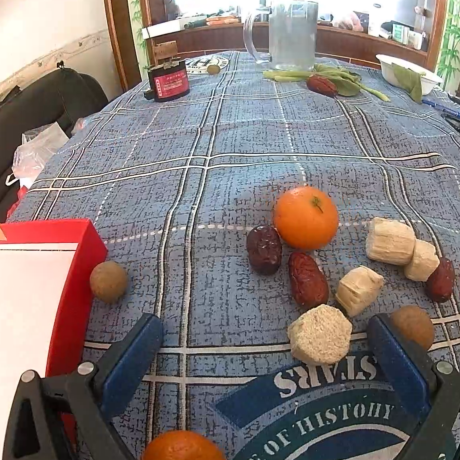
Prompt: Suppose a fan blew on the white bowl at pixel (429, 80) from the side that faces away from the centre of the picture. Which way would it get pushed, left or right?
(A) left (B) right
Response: A

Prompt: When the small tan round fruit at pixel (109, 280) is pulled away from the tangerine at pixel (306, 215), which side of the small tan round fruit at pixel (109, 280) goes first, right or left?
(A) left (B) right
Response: A

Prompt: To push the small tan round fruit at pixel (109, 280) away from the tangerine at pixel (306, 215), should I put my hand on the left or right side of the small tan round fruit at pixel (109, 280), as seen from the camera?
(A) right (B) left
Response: A

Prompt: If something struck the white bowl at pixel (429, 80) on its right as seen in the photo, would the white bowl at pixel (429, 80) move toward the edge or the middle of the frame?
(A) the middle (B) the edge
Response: A

